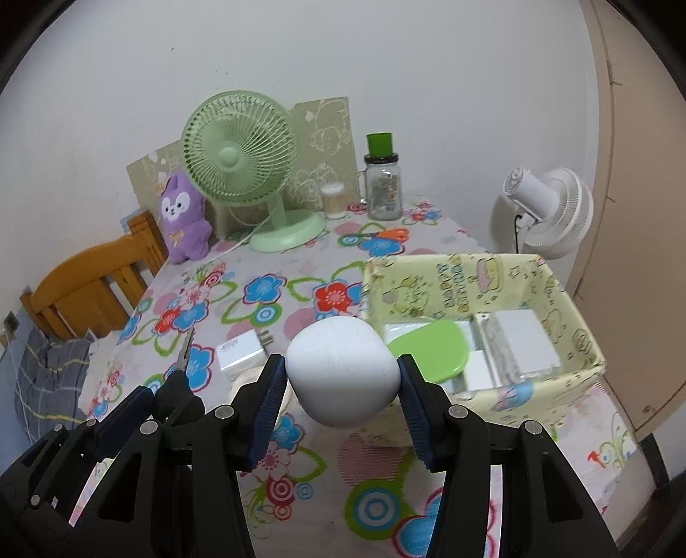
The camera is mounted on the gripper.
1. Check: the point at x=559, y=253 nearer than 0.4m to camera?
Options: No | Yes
No
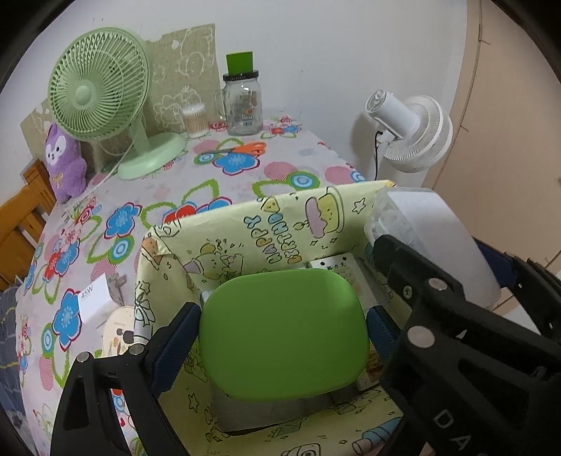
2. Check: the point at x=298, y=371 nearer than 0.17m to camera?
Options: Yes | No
Yes
